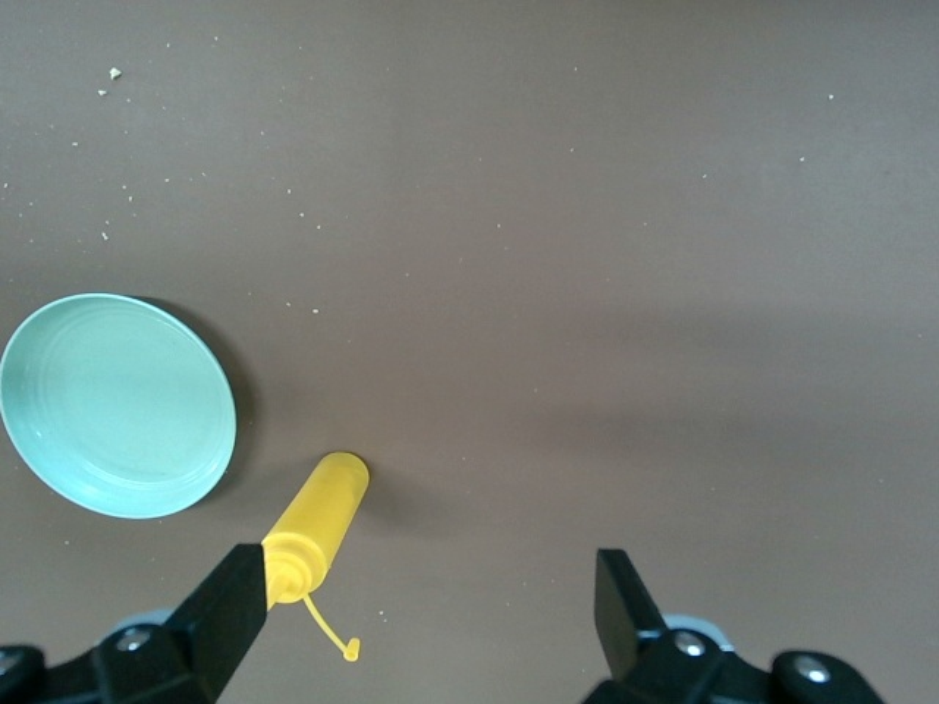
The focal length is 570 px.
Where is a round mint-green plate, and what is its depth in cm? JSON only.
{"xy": [119, 404], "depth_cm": 48.8}
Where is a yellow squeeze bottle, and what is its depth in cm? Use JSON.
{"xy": [317, 524], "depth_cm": 39.4}
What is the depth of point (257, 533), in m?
0.521
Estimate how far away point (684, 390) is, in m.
0.467
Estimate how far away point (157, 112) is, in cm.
42.8
